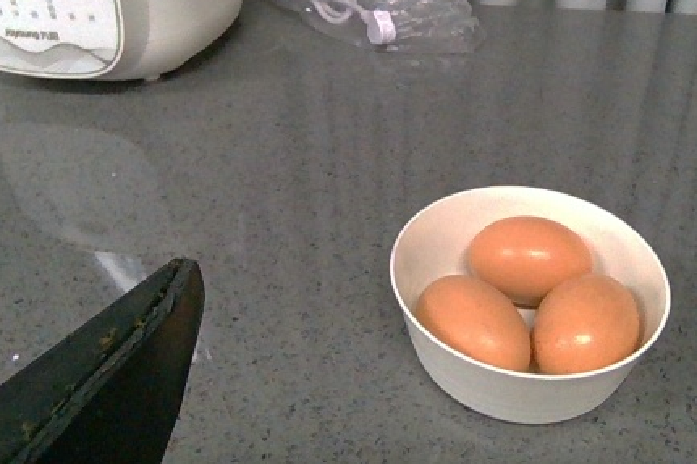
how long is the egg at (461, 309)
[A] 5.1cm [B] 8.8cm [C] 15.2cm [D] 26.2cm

A

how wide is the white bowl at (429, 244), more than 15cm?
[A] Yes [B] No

B

